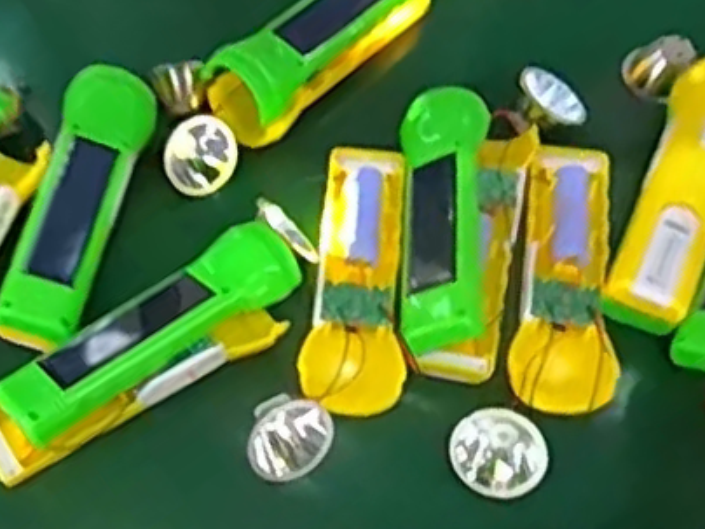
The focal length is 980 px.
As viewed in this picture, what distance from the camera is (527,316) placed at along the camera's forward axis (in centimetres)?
52.1

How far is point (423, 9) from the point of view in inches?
26.09

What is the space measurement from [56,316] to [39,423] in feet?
0.218

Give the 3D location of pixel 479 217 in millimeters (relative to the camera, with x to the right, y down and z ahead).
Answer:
(66, -24, 551)

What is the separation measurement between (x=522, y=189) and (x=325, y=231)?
0.112 meters

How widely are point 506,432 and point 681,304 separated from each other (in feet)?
0.367

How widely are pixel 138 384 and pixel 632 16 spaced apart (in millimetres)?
431

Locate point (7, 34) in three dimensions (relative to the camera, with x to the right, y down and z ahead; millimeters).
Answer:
(-228, -151, 643)

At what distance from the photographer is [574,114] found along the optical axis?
0.612 meters

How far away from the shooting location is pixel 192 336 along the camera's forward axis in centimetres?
48.7

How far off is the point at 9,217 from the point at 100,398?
12.8 cm

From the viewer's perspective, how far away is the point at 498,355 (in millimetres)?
513

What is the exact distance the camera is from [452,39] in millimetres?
690

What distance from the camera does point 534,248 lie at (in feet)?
1.779

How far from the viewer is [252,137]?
1.925ft

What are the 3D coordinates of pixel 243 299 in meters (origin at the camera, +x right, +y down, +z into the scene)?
(-0.057, 0.019, 0.504)

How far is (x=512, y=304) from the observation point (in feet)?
1.733
